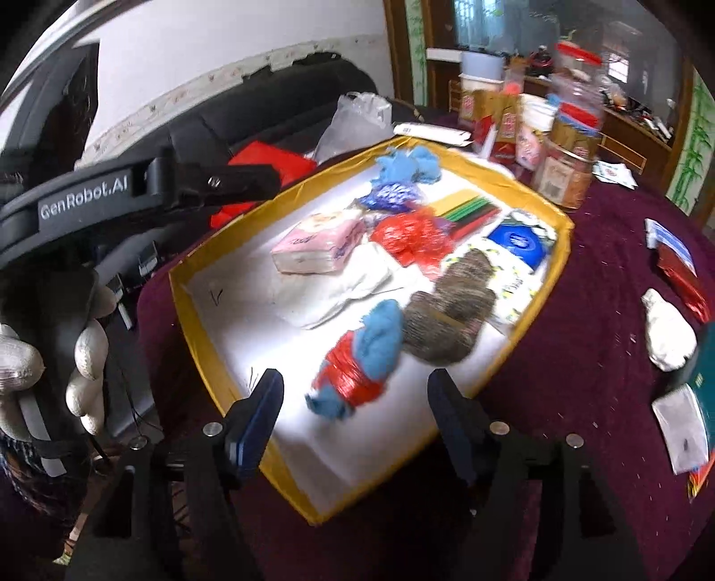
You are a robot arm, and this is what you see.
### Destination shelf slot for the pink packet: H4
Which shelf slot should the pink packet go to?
Slot H4

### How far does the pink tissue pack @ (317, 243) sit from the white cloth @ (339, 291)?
roughly 3.9 centimeters

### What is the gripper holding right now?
It doesn't appear to be holding anything, as its jaws are open.

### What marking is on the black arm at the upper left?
White lettering reading GenRobot.AI

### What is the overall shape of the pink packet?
A rectangular block

